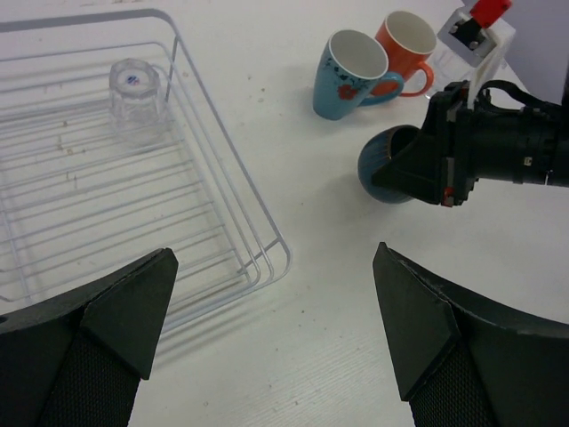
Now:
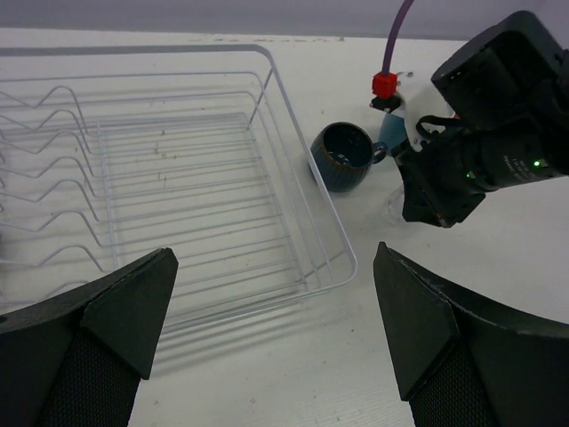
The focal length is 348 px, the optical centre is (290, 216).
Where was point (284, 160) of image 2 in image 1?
[211, 139]
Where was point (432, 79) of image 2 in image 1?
moved
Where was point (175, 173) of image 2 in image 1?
[86, 171]
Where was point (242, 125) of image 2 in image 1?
[157, 105]
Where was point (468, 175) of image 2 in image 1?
moved
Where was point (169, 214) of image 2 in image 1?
[85, 219]
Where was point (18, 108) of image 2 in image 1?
out of view
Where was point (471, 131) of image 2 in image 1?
moved
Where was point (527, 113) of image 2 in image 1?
moved
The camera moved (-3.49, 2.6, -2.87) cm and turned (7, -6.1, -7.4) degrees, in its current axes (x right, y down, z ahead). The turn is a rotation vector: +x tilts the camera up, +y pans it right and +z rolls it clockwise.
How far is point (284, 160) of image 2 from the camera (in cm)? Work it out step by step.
In image 1: (211, 139)
Lens distortion: small
With the camera's turn undone = (211, 139) rotated by (-7, 6.1, 7.4) degrees = (258, 177)
Shift in x = 258 - 284 = -26 px
Pixels from centre = 258 - 290 = -32 px
Depth = (focal length * move right - pixels from centre * move ahead) / shift = (348 * (-3.49) - (-32) * (-2.87)) / (-26) = (-1214.52 - 91.84) / (-26) = -1306.36 / (-26) = 50.2 cm
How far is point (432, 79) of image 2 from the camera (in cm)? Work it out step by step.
In image 1: it moved, so can't triangulate
Estimated depth: about 26.3 cm
